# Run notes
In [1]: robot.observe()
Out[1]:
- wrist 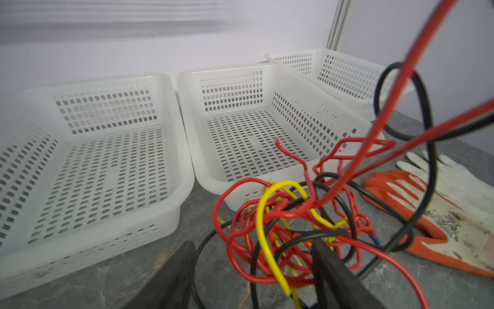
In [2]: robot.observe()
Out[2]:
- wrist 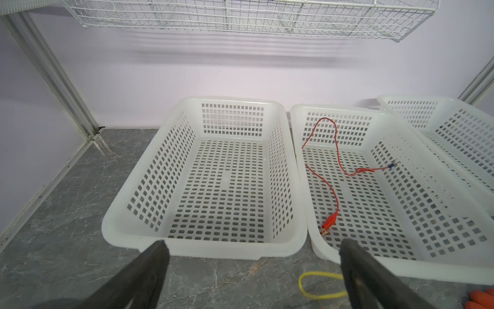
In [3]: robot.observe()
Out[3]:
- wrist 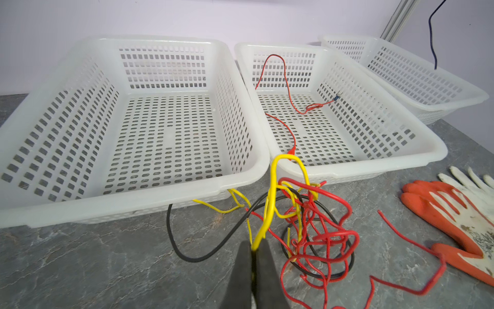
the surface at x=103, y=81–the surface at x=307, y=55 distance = 447 mm
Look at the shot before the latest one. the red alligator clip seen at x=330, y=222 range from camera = 324 mm
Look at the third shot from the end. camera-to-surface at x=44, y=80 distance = 358 mm
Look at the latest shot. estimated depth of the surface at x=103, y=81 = 326 mm
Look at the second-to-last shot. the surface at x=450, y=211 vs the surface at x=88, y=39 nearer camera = The surface at x=450, y=211
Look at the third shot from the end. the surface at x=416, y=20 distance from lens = 488 mm
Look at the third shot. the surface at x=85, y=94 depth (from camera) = 276 mm
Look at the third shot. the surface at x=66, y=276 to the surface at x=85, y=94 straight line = 237 mm
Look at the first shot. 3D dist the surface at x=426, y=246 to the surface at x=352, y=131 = 168 mm
